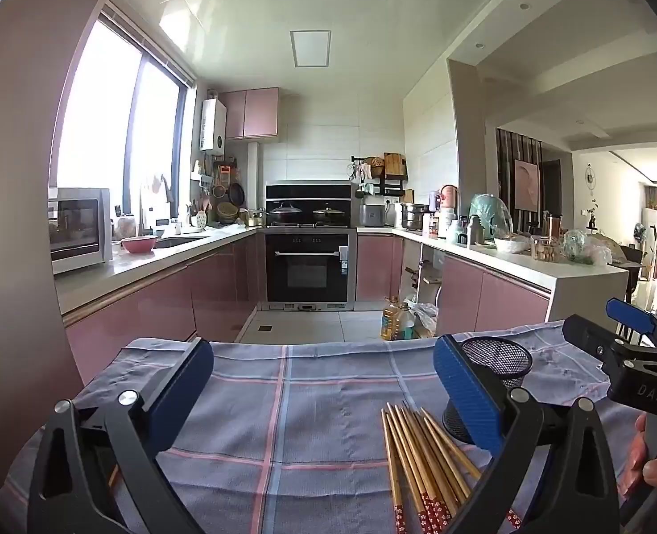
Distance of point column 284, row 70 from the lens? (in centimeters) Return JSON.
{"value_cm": 207.5}
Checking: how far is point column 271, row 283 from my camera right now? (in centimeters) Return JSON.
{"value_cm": 256.8}
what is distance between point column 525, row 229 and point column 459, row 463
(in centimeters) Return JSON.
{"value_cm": 400.6}
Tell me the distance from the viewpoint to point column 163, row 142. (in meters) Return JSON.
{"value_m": 1.846}
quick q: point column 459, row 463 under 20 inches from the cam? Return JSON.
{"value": true}
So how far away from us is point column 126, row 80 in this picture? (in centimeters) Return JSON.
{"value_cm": 112.1}
